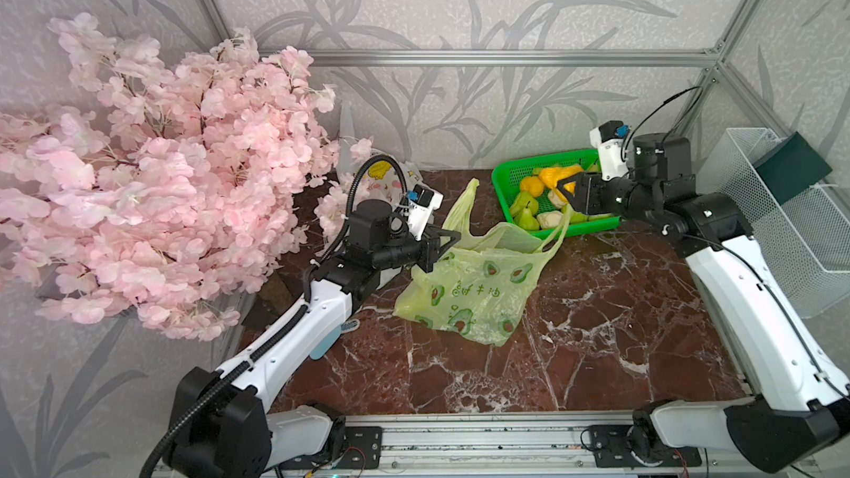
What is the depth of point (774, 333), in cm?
40.8
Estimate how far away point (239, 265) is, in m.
0.63
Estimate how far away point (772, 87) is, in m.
0.84
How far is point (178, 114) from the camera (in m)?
0.60
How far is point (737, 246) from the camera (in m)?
0.45
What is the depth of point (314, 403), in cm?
68.0
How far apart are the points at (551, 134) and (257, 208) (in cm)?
86.6
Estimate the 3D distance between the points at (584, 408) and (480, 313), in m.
0.29
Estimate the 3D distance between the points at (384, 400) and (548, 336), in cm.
38.6
